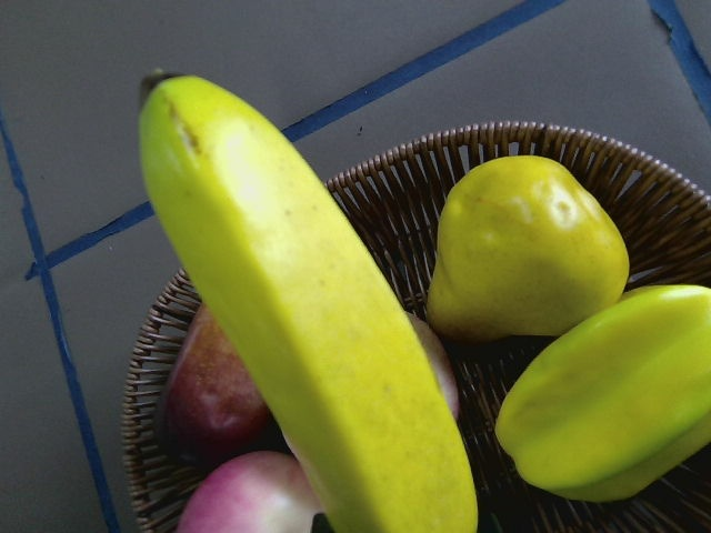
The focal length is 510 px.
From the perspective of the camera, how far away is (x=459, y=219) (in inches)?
7.93

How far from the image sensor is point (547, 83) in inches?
10.32

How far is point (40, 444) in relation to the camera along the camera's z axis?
1.162 ft

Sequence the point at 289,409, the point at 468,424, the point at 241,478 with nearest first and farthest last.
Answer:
1. the point at 289,409
2. the point at 241,478
3. the point at 468,424

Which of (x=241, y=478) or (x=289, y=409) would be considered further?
(x=241, y=478)

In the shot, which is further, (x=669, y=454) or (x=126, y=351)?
(x=126, y=351)

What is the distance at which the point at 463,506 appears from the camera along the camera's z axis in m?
0.12

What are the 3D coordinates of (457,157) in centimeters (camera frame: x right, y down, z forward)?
(4.6, -4.9, 23.5)

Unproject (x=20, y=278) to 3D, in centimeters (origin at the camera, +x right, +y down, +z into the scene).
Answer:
(-24.0, 1.0, 36.6)

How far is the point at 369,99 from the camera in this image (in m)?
0.29

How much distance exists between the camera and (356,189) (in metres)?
0.25

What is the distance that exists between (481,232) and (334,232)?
98mm

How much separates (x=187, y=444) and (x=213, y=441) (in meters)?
0.01

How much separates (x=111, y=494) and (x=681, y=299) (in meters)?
0.34

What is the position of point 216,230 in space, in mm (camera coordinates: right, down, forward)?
(-26, -6, 97)

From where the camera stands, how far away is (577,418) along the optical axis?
18.8cm

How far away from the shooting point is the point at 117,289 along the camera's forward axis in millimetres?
339

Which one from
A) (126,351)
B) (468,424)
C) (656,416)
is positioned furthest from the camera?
(126,351)

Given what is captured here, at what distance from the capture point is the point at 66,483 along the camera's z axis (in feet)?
1.14

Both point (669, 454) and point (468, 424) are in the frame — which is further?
point (468, 424)

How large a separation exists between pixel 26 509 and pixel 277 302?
0.38 m

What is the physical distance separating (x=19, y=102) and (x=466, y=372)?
36.5 centimetres

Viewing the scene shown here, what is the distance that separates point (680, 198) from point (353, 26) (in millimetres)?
194
